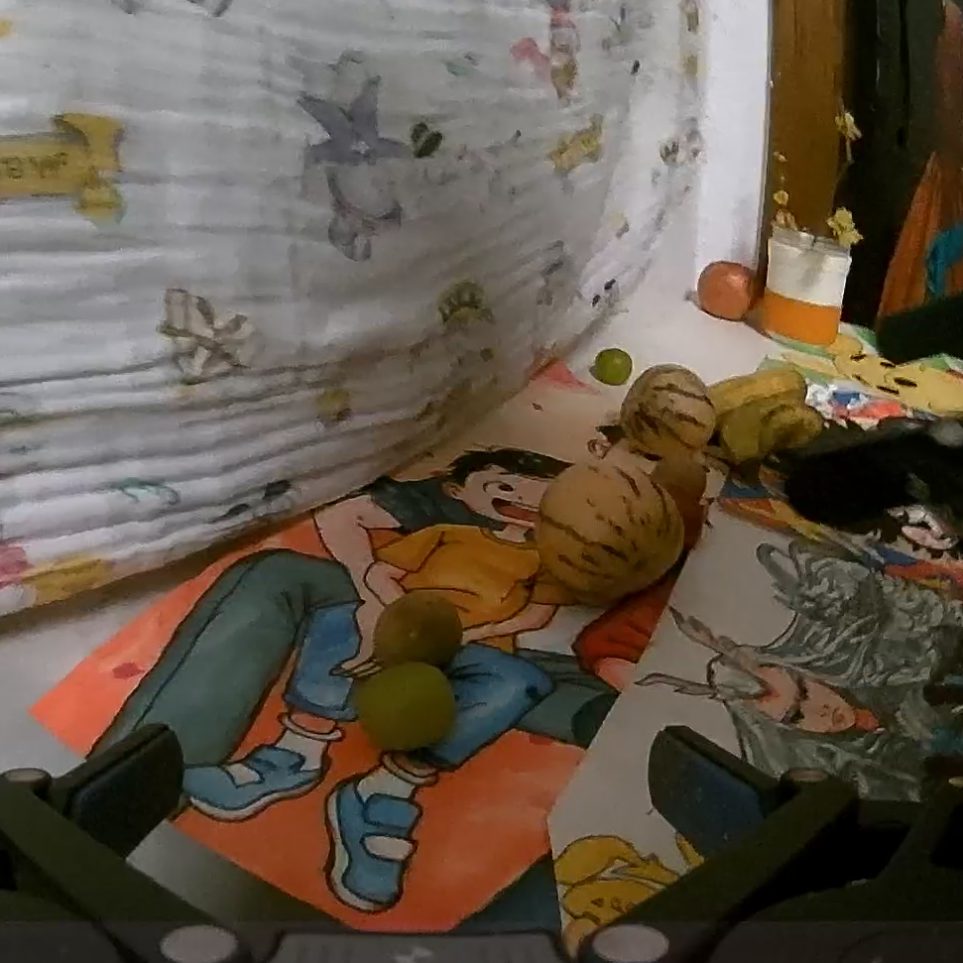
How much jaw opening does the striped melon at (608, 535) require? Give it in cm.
Somewhere near 5.1 centimetres.

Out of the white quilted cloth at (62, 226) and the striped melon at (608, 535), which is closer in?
The white quilted cloth sits closer.

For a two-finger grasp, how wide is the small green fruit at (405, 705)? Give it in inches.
Around 1.1 inches, I'd say.

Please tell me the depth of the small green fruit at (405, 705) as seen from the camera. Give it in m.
0.201 metres, roughly.

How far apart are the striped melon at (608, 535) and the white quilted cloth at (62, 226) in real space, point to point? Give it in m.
Close to 0.191 metres.

